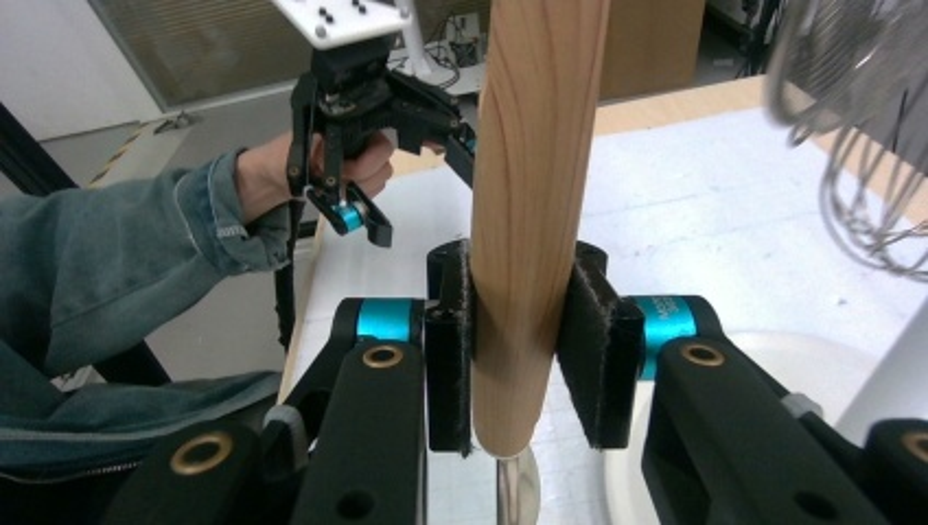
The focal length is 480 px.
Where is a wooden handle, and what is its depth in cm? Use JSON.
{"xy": [546, 31], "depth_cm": 6.6}
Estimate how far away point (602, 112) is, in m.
0.601
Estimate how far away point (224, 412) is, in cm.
42.5
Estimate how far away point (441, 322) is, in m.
0.075
